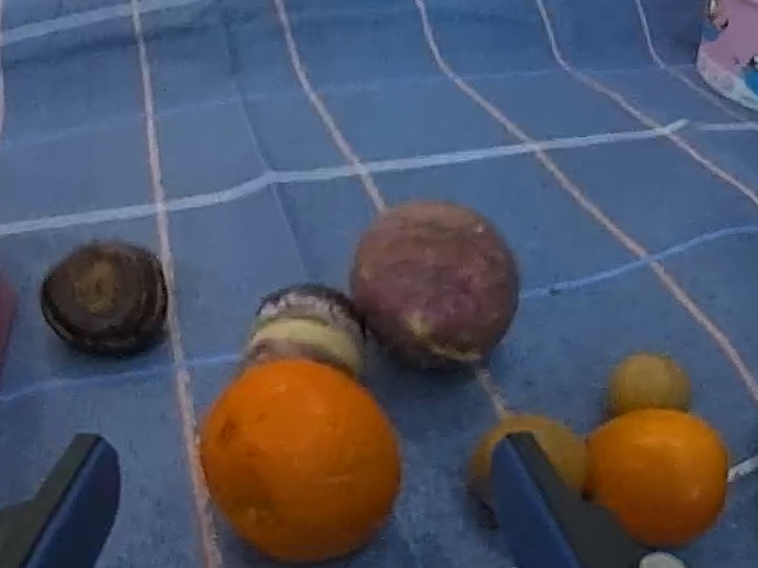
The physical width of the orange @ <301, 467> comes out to 0.05 m.
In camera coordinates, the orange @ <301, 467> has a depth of 0.13 m.
